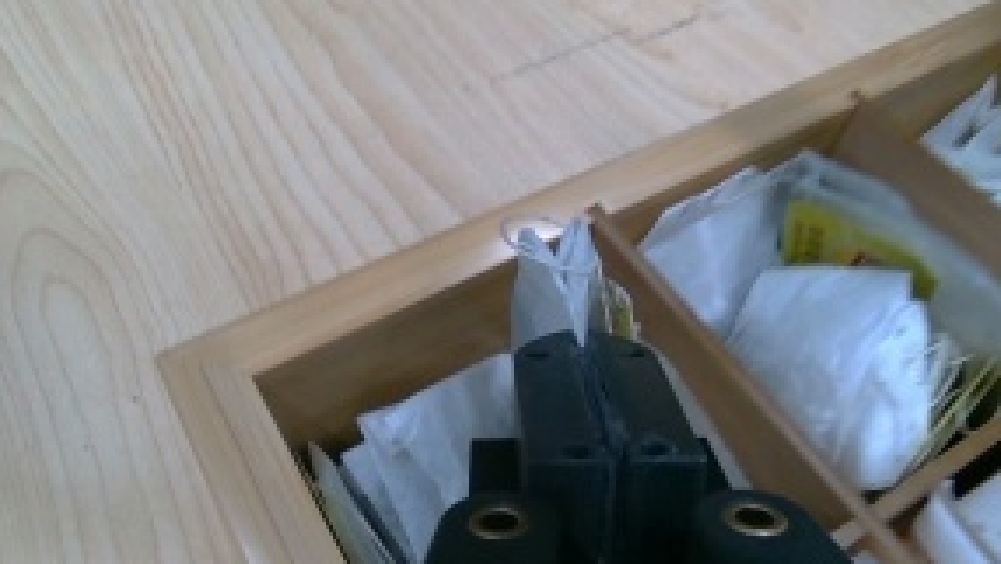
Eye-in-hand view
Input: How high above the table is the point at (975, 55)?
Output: 72 mm
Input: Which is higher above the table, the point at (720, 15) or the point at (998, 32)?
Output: the point at (998, 32)
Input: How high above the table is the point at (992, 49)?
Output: 71 mm
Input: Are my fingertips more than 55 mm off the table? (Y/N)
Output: Y
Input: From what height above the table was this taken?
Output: 178 mm
